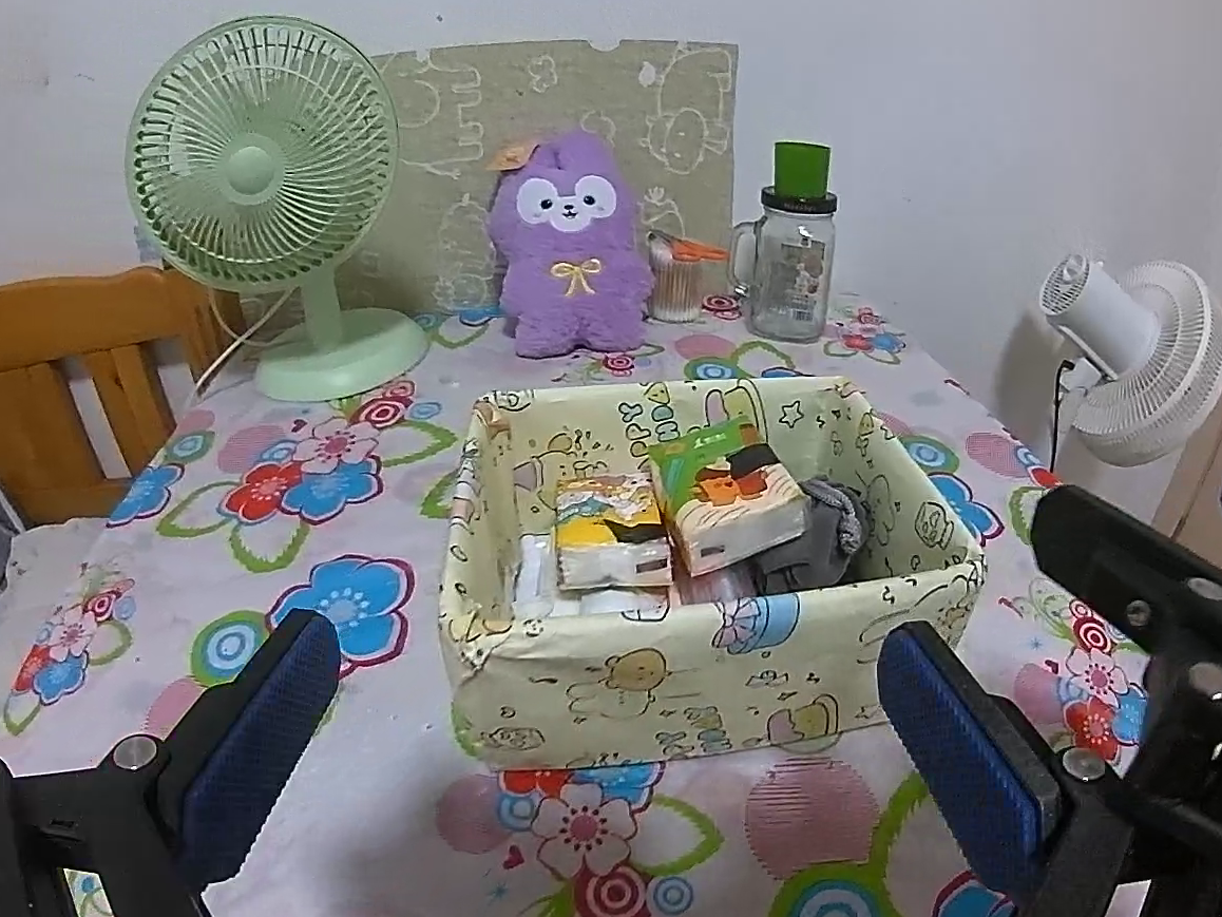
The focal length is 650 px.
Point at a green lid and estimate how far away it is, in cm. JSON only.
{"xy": [803, 170], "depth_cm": 52.4}
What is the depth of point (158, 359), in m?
0.650
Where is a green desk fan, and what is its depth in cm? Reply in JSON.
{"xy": [261, 188], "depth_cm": 38.3}
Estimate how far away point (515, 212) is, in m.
0.564
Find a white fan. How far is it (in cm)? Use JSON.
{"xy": [1138, 357], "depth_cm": 59.7}
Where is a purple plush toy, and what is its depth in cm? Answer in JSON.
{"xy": [564, 251], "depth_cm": 55.2}
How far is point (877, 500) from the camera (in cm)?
28.0
